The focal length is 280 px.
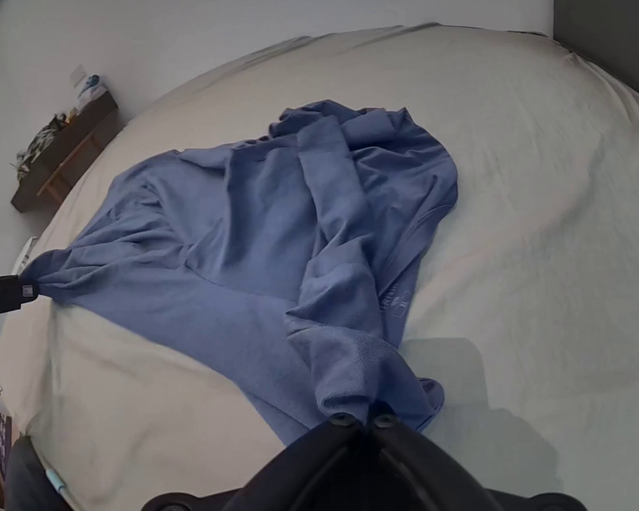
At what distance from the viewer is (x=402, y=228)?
20.3cm

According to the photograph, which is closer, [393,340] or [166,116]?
[393,340]

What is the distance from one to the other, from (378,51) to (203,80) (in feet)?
2.577

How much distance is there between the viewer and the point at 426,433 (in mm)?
127

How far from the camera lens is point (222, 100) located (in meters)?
0.637

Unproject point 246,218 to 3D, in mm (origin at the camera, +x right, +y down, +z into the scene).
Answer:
(-64, -33, 236)

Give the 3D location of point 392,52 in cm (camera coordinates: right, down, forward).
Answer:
(15.6, -51.2, 55.6)

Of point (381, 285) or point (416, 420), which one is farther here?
point (381, 285)

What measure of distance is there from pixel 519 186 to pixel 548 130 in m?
0.151

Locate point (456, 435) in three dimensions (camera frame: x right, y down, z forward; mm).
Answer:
(76, 103, 120)

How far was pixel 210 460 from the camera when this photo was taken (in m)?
0.151

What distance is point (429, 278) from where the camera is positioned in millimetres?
185

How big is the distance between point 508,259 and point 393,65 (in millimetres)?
509

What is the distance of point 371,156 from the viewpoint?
0.239 m

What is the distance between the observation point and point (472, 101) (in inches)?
12.79

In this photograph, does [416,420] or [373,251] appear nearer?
[416,420]

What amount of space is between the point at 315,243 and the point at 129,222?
0.908 ft

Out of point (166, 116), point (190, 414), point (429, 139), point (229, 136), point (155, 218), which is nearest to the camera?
point (190, 414)

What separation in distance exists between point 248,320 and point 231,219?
0.092m

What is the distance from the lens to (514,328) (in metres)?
0.144

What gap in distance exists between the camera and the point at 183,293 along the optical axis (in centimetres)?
22.6

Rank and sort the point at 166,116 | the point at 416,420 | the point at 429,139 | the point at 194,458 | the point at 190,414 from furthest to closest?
the point at 166,116 > the point at 429,139 > the point at 190,414 > the point at 194,458 > the point at 416,420

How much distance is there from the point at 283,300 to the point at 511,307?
160 mm
